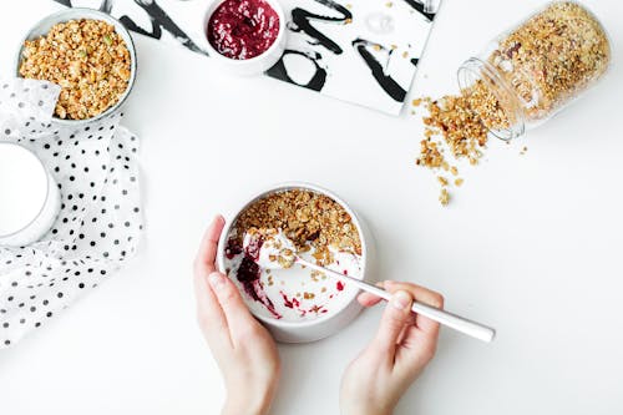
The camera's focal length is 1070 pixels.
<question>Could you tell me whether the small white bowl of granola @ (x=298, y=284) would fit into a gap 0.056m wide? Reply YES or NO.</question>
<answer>NO</answer>
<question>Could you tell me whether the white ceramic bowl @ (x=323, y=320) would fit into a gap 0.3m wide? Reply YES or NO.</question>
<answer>YES</answer>
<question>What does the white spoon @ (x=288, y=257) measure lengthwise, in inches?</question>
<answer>7.5in</answer>
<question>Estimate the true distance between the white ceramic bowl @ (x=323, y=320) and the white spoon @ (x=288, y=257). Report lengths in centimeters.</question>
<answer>5.6cm</answer>
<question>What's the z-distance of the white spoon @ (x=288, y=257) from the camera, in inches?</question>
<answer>30.4in</answer>
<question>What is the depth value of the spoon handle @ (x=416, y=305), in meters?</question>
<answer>0.706m</answer>
